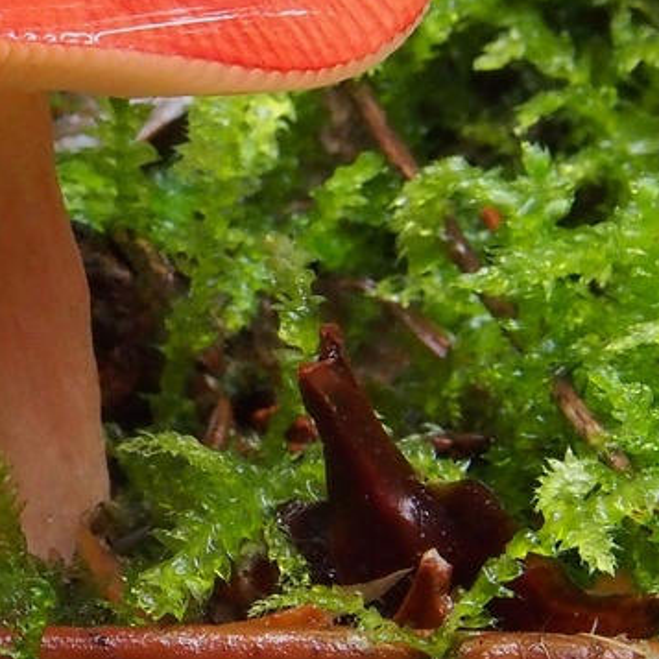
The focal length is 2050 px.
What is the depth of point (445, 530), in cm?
10.9
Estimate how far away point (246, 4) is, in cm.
9.7
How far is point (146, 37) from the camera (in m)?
0.093
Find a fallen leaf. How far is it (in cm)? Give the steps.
Position in the image: (431, 525)
Opposite edges: (298, 384), (648, 635)
Apparent size = √((648 − 298)² + (635 − 384)²) = 431 px
Physical size ≈ 2.3 cm
Depth = focal length × physical size / apparent size = 2050 × 2.3 / 431 = 10.9 cm
